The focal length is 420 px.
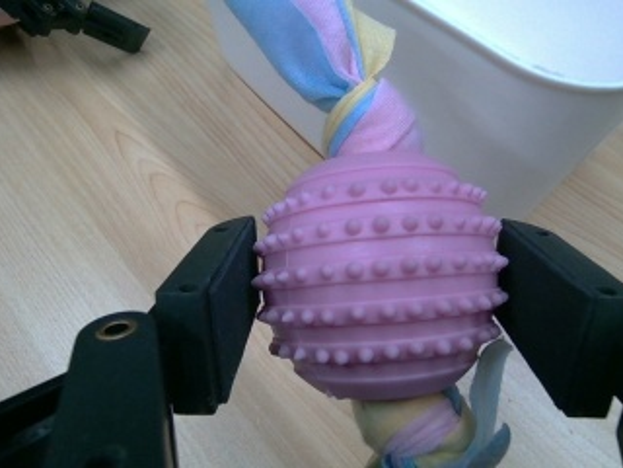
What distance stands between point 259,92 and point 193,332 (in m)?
0.25

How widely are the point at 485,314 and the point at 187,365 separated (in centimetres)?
5.6

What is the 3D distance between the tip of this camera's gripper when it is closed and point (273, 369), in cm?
13.7

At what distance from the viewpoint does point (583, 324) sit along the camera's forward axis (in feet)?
0.22

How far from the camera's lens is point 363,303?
73 millimetres

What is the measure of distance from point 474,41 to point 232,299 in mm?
102

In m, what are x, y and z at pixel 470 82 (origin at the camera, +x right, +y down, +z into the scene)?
(0.052, -0.050, 0.135)

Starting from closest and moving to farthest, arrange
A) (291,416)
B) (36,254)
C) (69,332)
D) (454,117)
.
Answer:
(454,117) < (291,416) < (69,332) < (36,254)

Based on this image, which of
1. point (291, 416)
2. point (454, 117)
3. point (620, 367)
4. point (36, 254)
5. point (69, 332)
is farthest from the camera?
point (36, 254)

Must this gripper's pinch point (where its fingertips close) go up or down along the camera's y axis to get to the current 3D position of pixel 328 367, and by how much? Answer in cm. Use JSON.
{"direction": "down", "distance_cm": 1.8}

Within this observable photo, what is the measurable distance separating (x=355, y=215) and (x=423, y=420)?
0.04 meters

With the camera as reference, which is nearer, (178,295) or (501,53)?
(178,295)

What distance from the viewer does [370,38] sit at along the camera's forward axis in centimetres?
9.2

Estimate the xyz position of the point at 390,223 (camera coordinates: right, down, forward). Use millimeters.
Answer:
(14, -2, 74)

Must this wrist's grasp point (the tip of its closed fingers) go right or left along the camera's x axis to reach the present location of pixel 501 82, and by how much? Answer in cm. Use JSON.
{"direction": "right", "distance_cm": 4.1}

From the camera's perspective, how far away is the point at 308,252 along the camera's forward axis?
78 millimetres

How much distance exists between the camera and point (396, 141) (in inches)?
3.53

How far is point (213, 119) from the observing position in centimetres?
30.2

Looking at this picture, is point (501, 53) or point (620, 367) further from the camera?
point (501, 53)

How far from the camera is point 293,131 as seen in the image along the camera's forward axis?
0.29 metres

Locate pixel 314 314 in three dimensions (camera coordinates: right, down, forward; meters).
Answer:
(0.001, 0.014, 0.075)

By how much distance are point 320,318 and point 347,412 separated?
16.2 centimetres

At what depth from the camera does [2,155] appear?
295mm

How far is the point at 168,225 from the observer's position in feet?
0.87

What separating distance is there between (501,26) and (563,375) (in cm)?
29.7

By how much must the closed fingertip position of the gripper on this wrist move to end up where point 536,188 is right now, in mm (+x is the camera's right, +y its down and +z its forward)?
(74, -25, 53)
